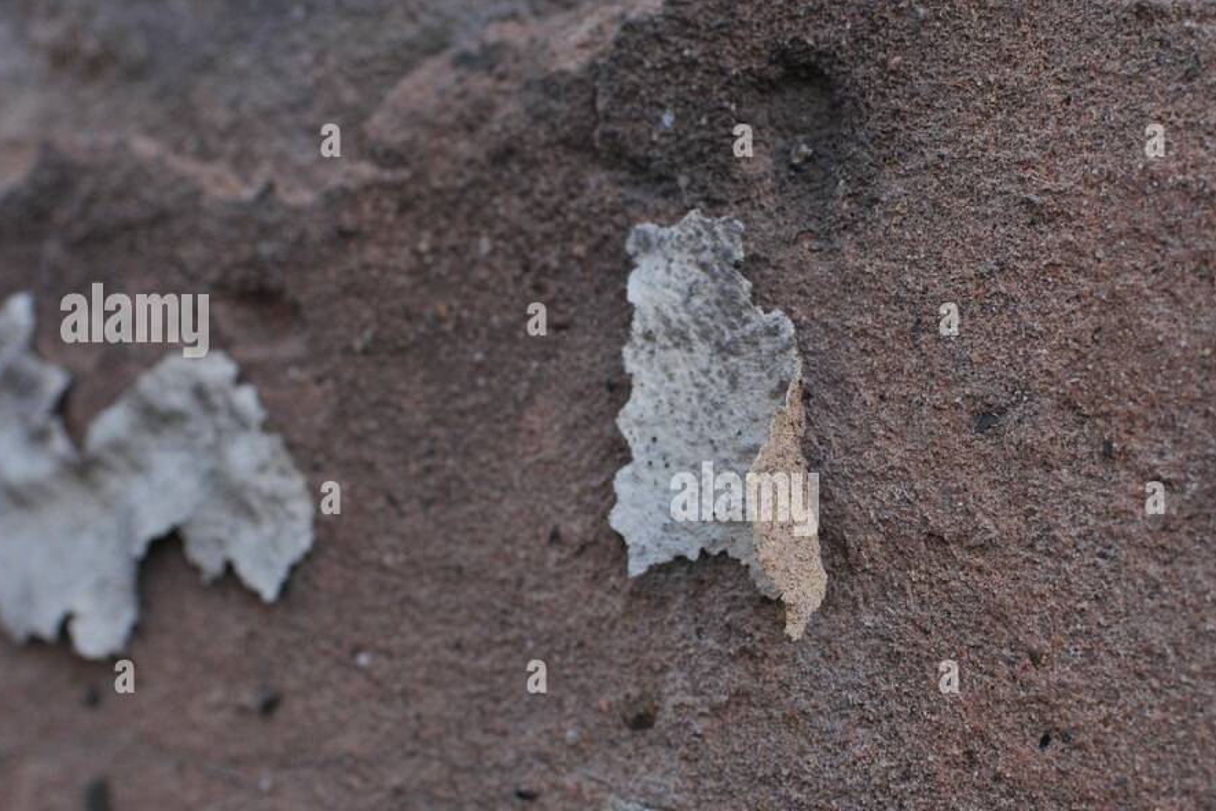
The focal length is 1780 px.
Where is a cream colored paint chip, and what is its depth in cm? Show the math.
Pixel: (713, 417)
Edges: (678, 224), (792, 635)
Apparent span = √((792 − 678)² + (635 − 224)²) = 427 px
Physical span ≈ 4.5 cm
Depth = focal length × physical span / apparent span = 1780 × 4.5 / 427 = 18.8 cm
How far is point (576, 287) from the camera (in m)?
0.20
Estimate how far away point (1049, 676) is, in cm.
17.8
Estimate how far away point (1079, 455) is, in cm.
17.7
